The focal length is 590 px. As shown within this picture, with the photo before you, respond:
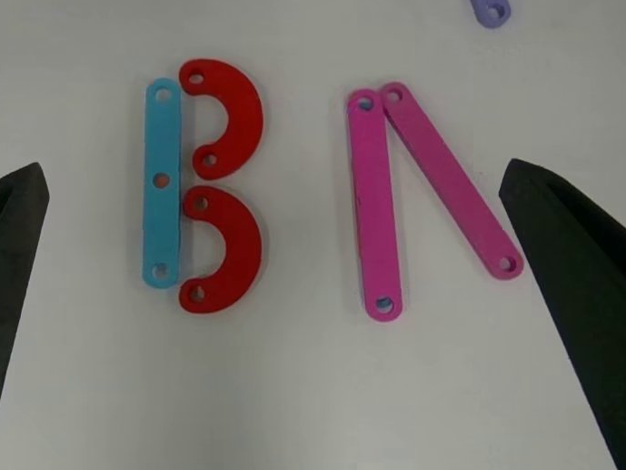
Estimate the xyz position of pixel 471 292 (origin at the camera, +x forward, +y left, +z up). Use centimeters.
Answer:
(34.0, -8.6, -3.1)

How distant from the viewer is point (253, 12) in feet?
1.152

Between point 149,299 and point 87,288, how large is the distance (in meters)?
0.036

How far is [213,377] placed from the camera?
1.059ft

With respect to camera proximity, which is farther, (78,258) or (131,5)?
(131,5)

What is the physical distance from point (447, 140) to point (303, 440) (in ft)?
0.613

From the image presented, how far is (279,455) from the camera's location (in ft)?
1.053

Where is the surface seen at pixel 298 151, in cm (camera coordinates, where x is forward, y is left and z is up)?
(34.2, 0.9, 4.9)

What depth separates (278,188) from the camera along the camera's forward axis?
339 millimetres

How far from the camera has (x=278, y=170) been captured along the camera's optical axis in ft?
1.115

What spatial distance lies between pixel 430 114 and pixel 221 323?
0.171m

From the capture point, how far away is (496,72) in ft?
1.173

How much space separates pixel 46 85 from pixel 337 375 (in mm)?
242

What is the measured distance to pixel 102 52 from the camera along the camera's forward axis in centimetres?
34.1

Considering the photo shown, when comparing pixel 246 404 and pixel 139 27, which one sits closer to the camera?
pixel 246 404

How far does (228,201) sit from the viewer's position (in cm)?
33.0

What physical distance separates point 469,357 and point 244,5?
243 mm

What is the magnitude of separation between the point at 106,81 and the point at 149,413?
0.195 meters

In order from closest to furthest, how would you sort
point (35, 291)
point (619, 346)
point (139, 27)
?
point (619, 346) < point (35, 291) < point (139, 27)

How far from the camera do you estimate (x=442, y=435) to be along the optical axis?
0.330 m

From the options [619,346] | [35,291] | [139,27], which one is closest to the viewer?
[619,346]

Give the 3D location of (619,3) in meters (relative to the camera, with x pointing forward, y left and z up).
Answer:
(0.369, -0.182, 0.139)

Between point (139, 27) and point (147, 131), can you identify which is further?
point (139, 27)
